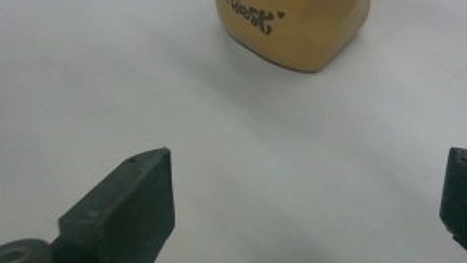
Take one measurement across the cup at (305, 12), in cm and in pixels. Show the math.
Real size ≈ 7.8 cm
Edge pixels: (218, 12), (367, 12)
Size in the image = 367 - 218 = 149 px
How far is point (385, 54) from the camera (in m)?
0.195
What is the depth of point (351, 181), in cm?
15.8
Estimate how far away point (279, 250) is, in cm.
14.3
